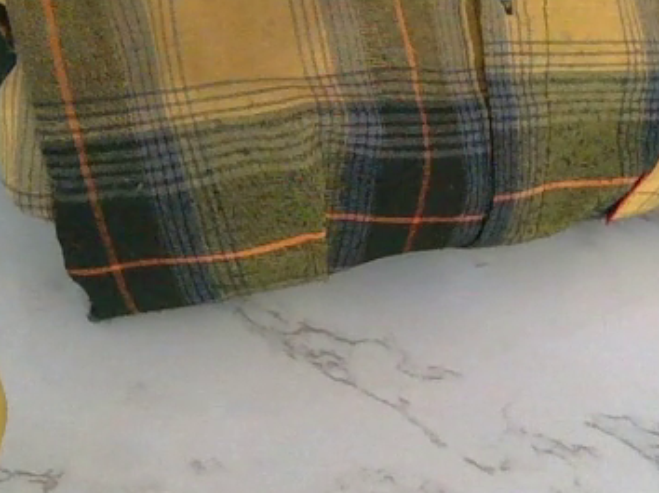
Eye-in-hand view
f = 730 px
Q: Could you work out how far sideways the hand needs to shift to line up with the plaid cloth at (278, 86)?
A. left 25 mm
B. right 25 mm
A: A
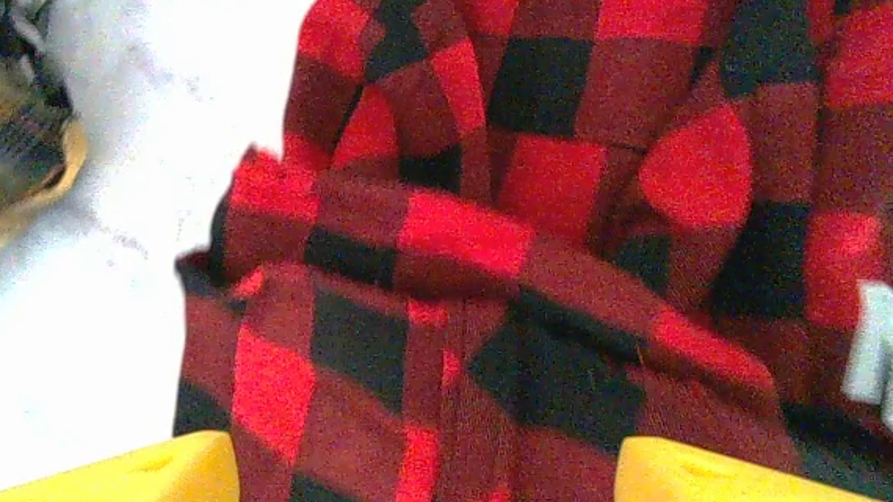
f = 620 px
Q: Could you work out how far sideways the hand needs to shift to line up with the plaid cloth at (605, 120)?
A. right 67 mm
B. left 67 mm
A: A
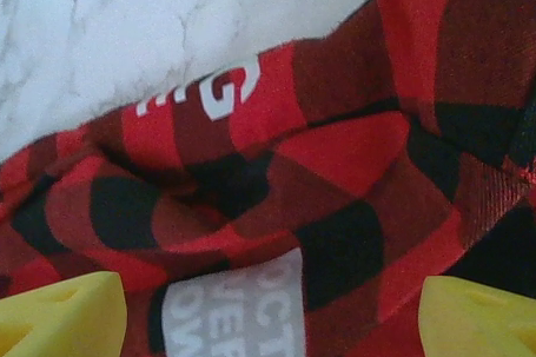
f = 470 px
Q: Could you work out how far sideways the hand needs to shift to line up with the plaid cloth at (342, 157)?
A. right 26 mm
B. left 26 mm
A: A
